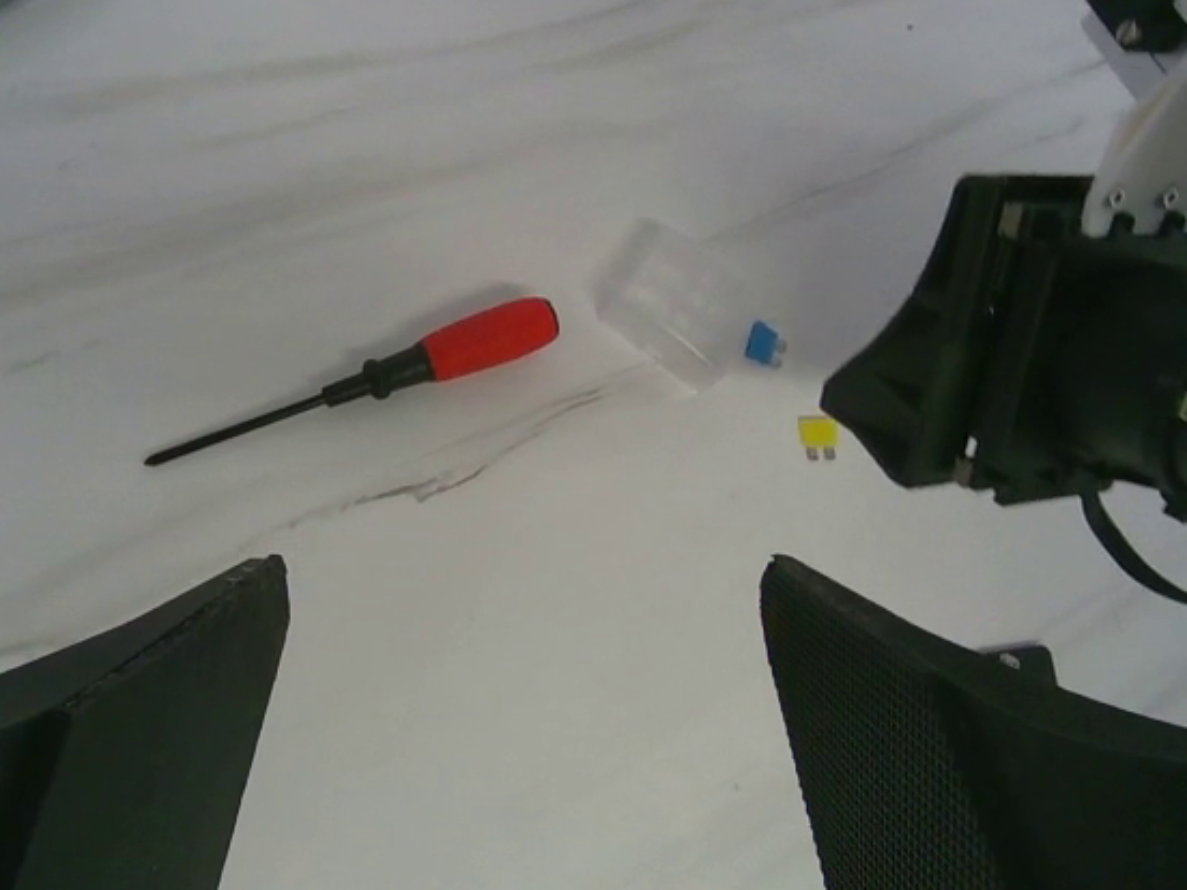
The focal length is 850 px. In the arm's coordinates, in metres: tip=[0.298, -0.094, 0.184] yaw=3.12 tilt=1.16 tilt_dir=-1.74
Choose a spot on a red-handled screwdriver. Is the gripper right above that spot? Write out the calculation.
Red-handled screwdriver: at (502, 334)
Going straight down, the gripper lands at: (352, 628)
Offset right in the image ≈ 0.051 m
Offset up in the image ≈ 0.115 m
Image right, in the arm's axes = (cos(yaw), sin(yaw)) = (cos(3.12), sin(3.12)) = (-1.000, 0.022)
Image up, in the arm's axes = (-sin(yaw), cos(yaw)) = (-0.022, -1.000)
Move = offset right × image right + offset up × image up = 0.051 × (-1.000, 0.022) + 0.115 × (-0.022, -1.000) = (-0.054, -0.114) m
Goal = tip + move = (0.298, -0.094) + (-0.054, -0.114) = (0.244, -0.208) m
Length of the move = √((-0.054)² + (-0.114)²) = 0.126 m
Lined up (within 0.02 m)? 0.126 ≥ 0.02, so no
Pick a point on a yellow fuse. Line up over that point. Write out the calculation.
Yellow fuse: at (820, 439)
Going straight down, the gripper lands at: (352, 628)
Offset right in the image ≈ 0.212 m
Offset up in the image ≈ 0.092 m
Image right, in the arm's axes = (cos(yaw), sin(yaw)) = (cos(3.12), sin(3.12)) = (-1.000, 0.022)
Image up, in the arm's axes = (-sin(yaw), cos(yaw)) = (-0.022, -1.000)
Move = offset right × image right + offset up × image up = 0.212 × (-1.000, 0.022) + 0.092 × (-0.022, -1.000) = (-0.214, -0.087) m
Goal = tip + move = (0.298, -0.094) + (-0.214, -0.087) = (0.084, -0.181) m
Length of the move = √((-0.214)² + (-0.087)²) = 0.231 m
Lined up before the move (within 0.02 m)? 0.231 ≥ 0.02, so no
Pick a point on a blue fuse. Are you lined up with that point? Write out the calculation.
Blue fuse: at (764, 342)
Going straight down, the gripper lands at: (352, 628)
Offset right in the image ≈ 0.185 m
Offset up in the image ≈ 0.136 m
Image right, in the arm's axes = (cos(yaw), sin(yaw)) = (cos(3.12), sin(3.12)) = (-1.000, 0.022)
Image up, in the arm's axes = (-sin(yaw), cos(yaw)) = (-0.022, -1.000)
Move = offset right × image right + offset up × image up = 0.185 × (-1.000, 0.022) + 0.136 × (-0.022, -1.000) = (-0.188, -0.132) m
Goal = tip + move = (0.298, -0.094) + (-0.188, -0.132) = (0.110, -0.226) m
Length of the move = √((-0.188)² + (-0.132)²) = 0.230 m
Lined up (within 0.02 m)? 0.230 ≥ 0.02, so no
